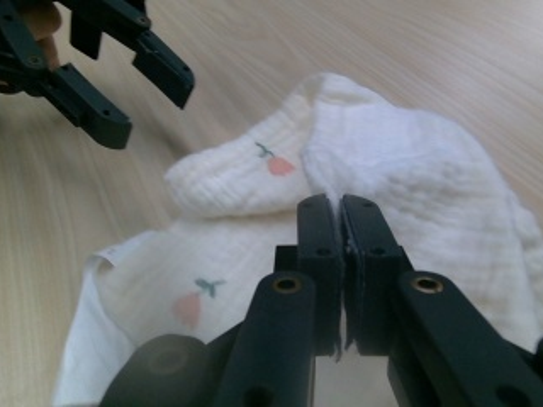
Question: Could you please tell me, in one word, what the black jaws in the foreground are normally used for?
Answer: Gripping

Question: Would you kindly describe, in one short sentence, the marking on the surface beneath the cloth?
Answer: The surface has a light wood-grain pattern.

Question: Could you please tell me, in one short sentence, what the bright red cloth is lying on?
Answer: The cloth is actually white or cream rather than bright red, and it is lying on a light wooden-looking surface.

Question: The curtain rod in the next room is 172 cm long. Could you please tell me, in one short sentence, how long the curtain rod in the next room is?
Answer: The curtain rod in the next room is 172 cm long.

Question: The surface at (x=347, y=144) is how far from the fabric near (x=418, y=161)?
Answer: Straight-line distance, the fabric near (x=418, y=161) to the surface at (x=347, y=144): 3.5 centimetres.

Question: Can you tell how far the fabric near (x=418, y=161) is from the camera?
Answer: As far as I can tell, the fabric near (x=418, y=161) is 16.6 centimetres from the camera.

